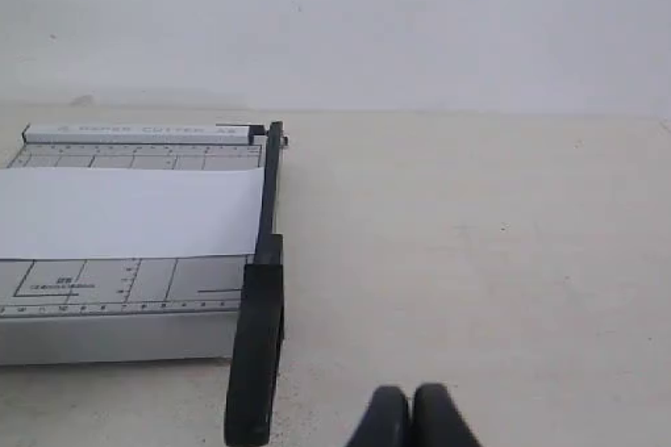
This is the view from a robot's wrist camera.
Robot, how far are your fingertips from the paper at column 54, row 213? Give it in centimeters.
35.6 centimeters.

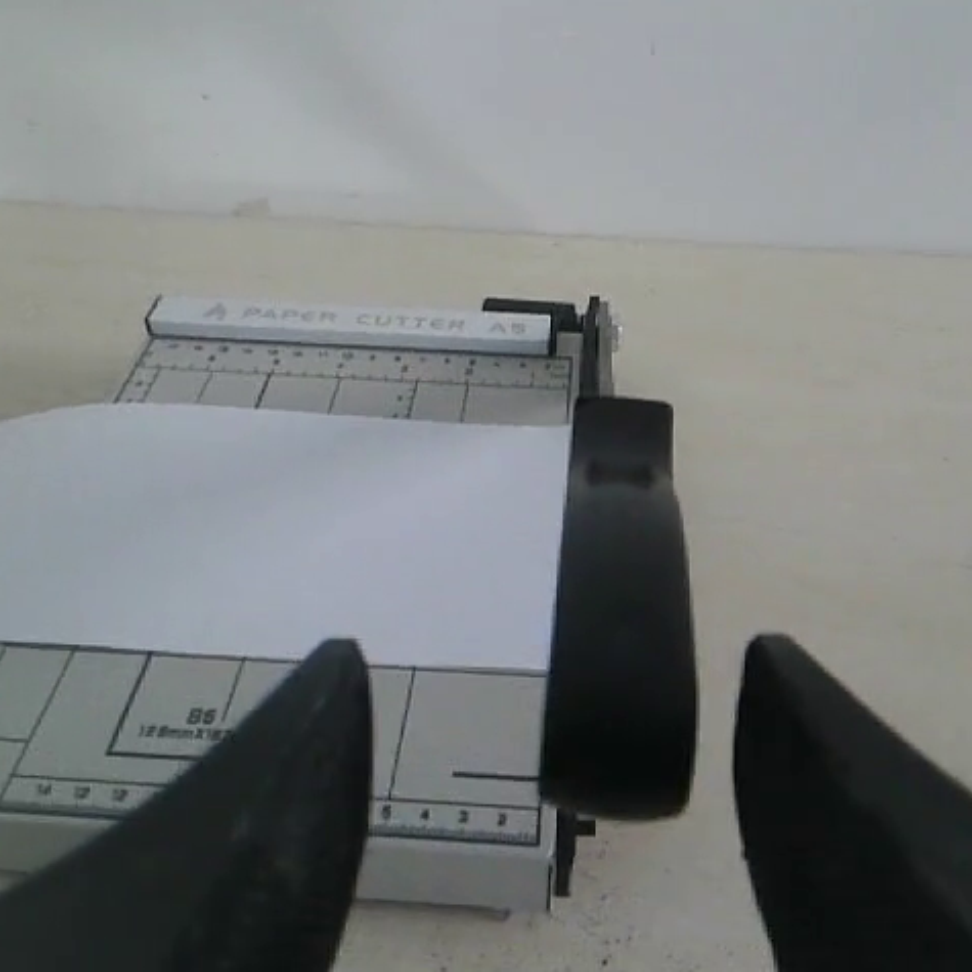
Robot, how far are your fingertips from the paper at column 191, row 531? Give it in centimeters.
23.2 centimeters.

